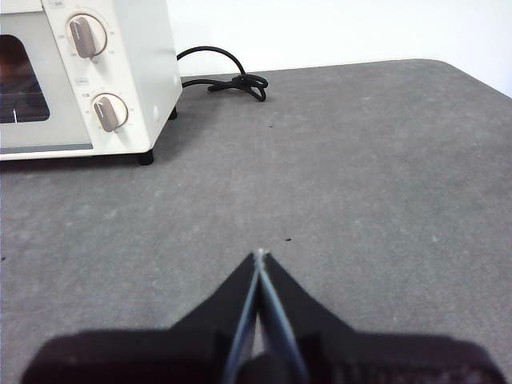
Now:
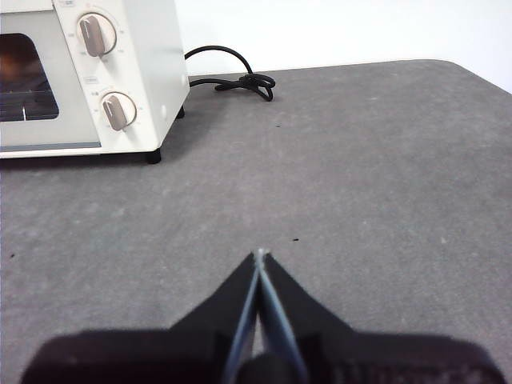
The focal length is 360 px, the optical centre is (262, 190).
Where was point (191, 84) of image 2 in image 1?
[184, 85]
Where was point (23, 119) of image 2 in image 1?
[14, 121]
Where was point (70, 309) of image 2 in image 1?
[61, 312]
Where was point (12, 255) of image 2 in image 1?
[3, 258]
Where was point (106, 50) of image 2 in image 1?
[96, 51]
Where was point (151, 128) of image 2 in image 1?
[143, 129]
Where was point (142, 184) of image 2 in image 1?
[135, 185]
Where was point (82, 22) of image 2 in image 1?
[71, 23]
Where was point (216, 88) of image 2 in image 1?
[209, 88]
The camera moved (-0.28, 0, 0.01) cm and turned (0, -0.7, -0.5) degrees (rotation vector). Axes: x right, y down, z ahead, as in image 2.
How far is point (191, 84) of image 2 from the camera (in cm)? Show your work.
Same point in image 1: (184, 85)
Lens distortion: small
With the camera's turn undone = (184, 85) rotated by (0, 0.7, 0.5) degrees = (190, 85)
Shift in x = 190 - 191 = -1 px, too small to triangulate
Depth by eye ≈ 68.9 cm
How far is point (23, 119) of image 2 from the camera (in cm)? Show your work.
Same point in image 1: (14, 121)
Lens distortion: small
With the camera's turn undone = (14, 121) rotated by (0, 0.7, 0.5) degrees = (21, 119)
Shift in x = 21 - 23 = -2 px, too small to triangulate
Depth by eye ≈ 39.1 cm
